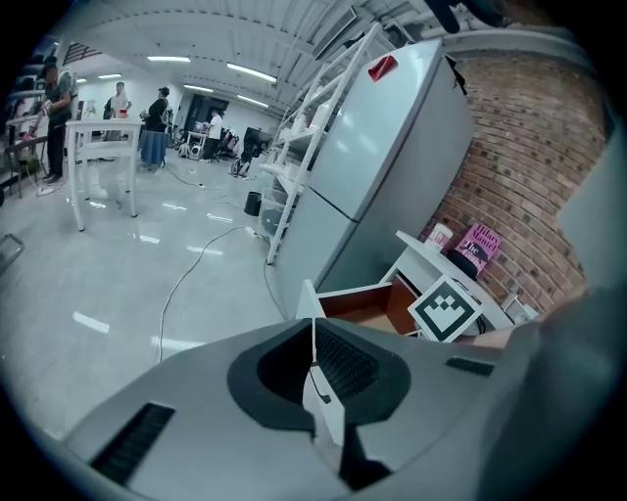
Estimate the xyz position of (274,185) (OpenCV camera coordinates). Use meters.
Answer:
(-0.421, -0.724, 1.593)

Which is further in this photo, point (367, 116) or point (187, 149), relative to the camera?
point (187, 149)

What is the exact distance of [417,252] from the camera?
0.328 metres

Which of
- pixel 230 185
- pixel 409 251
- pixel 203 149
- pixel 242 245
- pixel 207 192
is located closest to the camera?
pixel 409 251

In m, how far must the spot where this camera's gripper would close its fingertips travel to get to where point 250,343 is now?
0.059

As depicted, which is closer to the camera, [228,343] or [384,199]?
[228,343]

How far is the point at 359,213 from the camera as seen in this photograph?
48.3cm

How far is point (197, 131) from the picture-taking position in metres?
2.727

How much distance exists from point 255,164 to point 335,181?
3637 mm

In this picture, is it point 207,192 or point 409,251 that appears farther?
point 207,192

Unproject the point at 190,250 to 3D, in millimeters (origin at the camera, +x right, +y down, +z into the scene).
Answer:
(-892, 11, 915)

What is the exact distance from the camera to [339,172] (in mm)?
576

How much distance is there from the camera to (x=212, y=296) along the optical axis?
0.736m

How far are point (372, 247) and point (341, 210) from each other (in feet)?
0.732

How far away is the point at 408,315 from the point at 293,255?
64.8cm

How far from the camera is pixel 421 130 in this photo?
0.363m

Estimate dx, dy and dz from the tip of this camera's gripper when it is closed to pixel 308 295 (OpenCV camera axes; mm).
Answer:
(-15, 32, 154)

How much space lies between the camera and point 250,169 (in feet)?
11.008

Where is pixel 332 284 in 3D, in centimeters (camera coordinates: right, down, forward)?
(9.9, 17.0, 68.8)

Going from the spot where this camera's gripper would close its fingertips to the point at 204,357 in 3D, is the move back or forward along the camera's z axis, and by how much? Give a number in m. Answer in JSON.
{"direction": "back", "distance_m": 0.059}

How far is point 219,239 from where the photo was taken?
3.803 feet

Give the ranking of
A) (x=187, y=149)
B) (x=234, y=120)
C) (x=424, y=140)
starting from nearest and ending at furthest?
(x=424, y=140), (x=187, y=149), (x=234, y=120)

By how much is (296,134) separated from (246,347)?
155.5 centimetres

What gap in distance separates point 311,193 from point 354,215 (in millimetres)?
374

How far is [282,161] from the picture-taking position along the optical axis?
155.9 cm

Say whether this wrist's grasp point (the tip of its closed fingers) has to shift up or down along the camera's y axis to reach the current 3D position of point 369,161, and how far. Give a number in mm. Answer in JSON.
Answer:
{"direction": "up", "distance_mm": 346}

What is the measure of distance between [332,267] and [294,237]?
1.176 feet
